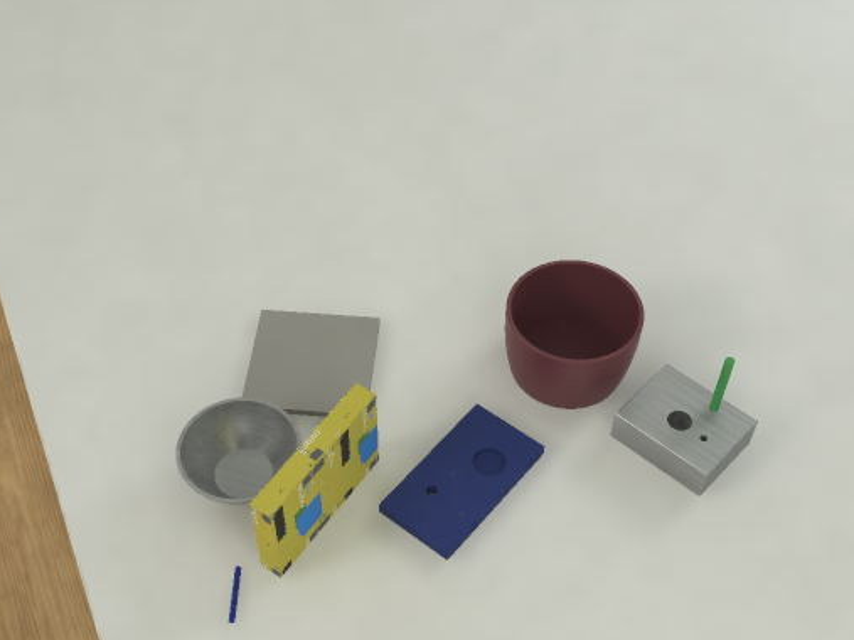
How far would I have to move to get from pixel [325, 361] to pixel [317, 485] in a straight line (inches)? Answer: 5.6
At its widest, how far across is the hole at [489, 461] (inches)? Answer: 0.9
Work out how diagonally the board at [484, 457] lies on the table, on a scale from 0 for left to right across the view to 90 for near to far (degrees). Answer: 52
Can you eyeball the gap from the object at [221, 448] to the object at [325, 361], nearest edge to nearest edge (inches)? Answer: 1.0
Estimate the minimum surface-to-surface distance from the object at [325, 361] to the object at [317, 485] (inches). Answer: 1.0
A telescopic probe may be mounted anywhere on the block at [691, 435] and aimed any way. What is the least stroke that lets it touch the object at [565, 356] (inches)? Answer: 0.6
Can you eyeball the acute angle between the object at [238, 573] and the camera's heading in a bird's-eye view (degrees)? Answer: 0
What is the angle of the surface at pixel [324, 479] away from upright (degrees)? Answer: 0
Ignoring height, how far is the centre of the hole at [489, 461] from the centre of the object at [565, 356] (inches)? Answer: 4.2
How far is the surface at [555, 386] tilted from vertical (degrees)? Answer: 6
